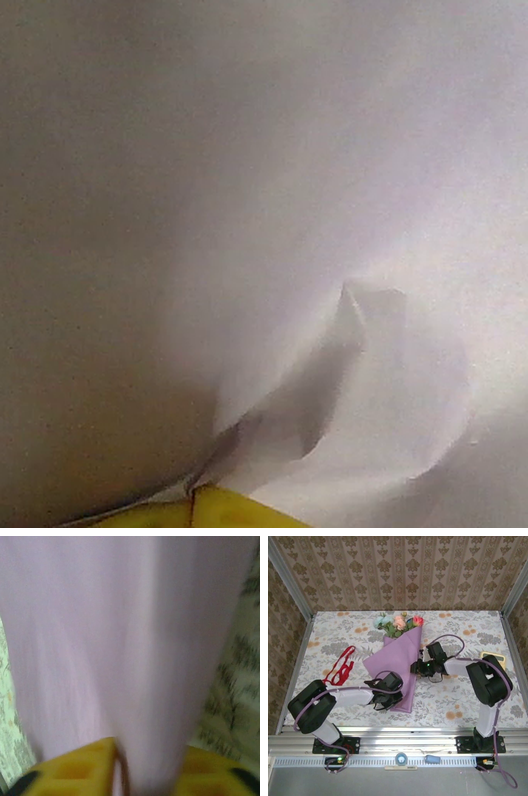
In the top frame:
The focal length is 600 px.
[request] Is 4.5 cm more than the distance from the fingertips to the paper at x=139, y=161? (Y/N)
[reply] N
